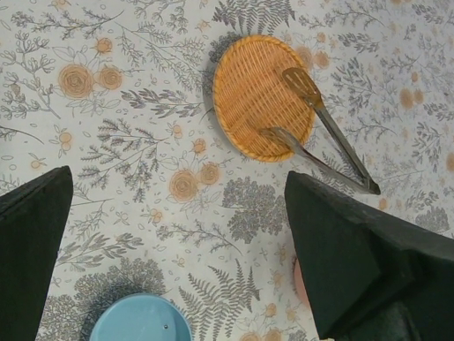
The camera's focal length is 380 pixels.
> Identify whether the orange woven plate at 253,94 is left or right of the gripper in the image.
I'm going with right.
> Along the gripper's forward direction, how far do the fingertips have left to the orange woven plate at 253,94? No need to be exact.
The orange woven plate at 253,94: 30 cm.
